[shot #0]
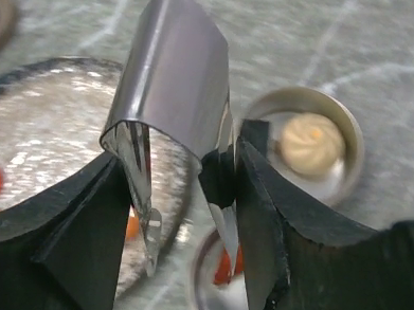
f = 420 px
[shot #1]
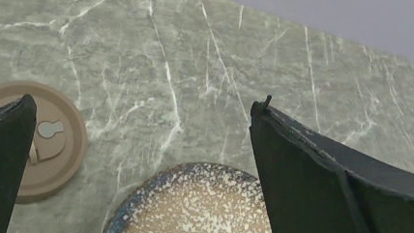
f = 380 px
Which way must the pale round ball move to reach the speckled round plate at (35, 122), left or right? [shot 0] Left.
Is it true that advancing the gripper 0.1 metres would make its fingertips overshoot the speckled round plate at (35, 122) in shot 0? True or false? False.
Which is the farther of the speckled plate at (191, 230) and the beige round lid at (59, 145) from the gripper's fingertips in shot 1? The speckled plate.
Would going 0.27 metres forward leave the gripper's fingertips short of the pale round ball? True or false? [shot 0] False.
